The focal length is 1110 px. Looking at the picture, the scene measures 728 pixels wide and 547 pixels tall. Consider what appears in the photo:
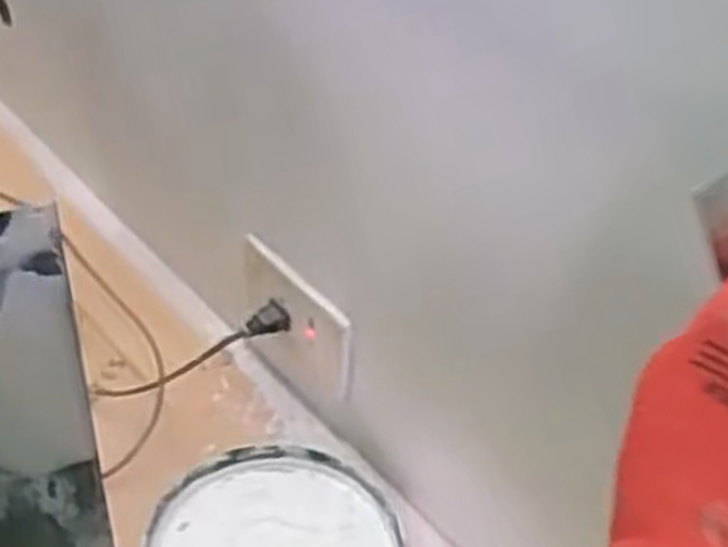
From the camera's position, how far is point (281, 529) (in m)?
0.779

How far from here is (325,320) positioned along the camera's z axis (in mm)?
783

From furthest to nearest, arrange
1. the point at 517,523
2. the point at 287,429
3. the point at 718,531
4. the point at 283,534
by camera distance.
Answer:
1. the point at 287,429
2. the point at 283,534
3. the point at 517,523
4. the point at 718,531

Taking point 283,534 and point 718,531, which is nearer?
point 718,531

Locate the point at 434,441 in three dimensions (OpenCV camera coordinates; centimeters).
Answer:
(4.7, 11.3, 75.3)

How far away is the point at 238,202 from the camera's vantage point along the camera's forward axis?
794mm

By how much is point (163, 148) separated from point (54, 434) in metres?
0.461

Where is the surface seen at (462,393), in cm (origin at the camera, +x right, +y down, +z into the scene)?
(6.3, 7.7, 70.9)

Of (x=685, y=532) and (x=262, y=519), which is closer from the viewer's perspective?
(x=685, y=532)

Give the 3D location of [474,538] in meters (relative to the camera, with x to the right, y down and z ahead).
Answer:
(0.074, 0.179, 0.754)

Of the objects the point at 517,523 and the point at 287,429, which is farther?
the point at 287,429

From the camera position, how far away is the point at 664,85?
534mm

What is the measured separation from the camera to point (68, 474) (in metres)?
0.360

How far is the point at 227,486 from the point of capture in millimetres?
794

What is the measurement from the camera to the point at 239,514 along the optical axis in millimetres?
782

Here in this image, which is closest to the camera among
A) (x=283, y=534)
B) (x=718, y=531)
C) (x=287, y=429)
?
(x=718, y=531)

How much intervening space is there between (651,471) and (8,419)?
0.675 feet

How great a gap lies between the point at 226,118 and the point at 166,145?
0.064 metres

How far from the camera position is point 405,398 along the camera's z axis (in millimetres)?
763

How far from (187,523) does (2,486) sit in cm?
42.3

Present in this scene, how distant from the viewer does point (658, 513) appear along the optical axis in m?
0.355

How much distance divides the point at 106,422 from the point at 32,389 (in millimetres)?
504

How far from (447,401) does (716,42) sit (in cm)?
29.8
